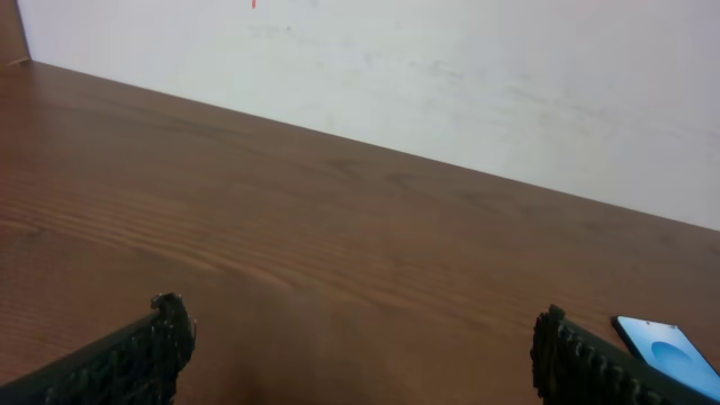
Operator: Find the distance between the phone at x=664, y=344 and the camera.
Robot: about 0.355 m
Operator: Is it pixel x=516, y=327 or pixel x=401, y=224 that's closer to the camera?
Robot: pixel x=516, y=327
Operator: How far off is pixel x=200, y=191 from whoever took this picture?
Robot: about 0.395 m
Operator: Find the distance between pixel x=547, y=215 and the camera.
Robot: about 0.551 m
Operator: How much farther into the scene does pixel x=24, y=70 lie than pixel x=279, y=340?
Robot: about 0.265 m
